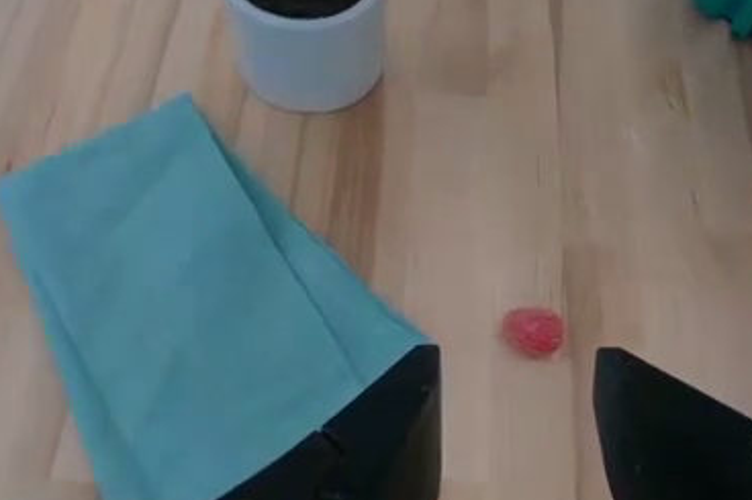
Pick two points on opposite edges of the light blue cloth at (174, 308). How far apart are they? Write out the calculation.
Actual span: about 14.3 cm
Opposite edges: (58, 361), (322, 241)
Span in pixels = sqrt((322 - 58)^2 + (361 - 241)^2) = 290 px
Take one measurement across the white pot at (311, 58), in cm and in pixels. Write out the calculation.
Actual span: about 8.3 cm
Opposite edges: (233, 26), (382, 15)
Span in pixels = sqrt((382 - 233)^2 + (26 - 15)^2) = 149 px
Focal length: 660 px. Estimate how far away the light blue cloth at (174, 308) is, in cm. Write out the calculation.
Distance from the camera = focal length * actual span / span in pixels = 660 * 14.3 / 290 = 32.5 cm
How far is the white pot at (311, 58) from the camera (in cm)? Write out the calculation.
Distance from the camera = focal length * actual span / span in pixels = 660 * 8.3 / 149 = 36.8 cm
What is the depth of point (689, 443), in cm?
7.2
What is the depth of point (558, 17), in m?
0.477
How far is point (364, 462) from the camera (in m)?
0.066
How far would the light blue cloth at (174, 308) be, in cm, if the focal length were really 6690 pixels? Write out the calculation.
Distance from the camera = focal length * actual span / span in pixels = 6690 * 14.3 / 290 = 329.9 cm
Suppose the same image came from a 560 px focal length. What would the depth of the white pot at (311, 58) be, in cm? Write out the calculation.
Distance from the camera = focal length * actual span / span in pixels = 560 * 8.3 / 149 = 31.2 cm
